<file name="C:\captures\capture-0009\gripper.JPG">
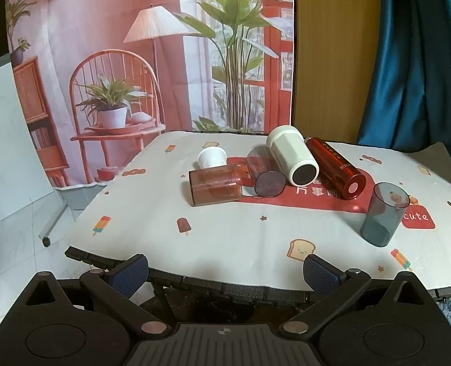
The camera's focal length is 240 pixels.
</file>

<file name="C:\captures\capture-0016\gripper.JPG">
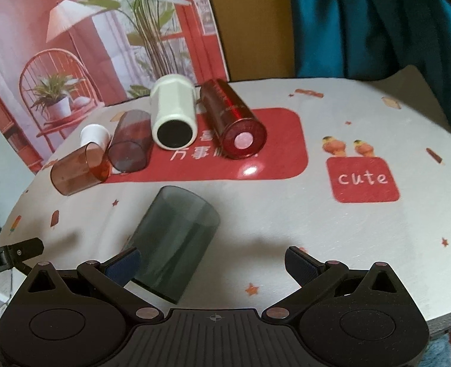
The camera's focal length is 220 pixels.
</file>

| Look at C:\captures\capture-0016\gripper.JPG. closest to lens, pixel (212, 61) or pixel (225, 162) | pixel (225, 162) |
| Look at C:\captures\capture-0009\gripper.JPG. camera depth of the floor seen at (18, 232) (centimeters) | 107.4 |
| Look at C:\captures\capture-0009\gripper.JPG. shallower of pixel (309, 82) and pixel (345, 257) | pixel (345, 257) |
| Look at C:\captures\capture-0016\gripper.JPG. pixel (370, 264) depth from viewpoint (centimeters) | 17.3 |
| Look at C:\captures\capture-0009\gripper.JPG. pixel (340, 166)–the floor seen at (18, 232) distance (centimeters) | 167.8 |
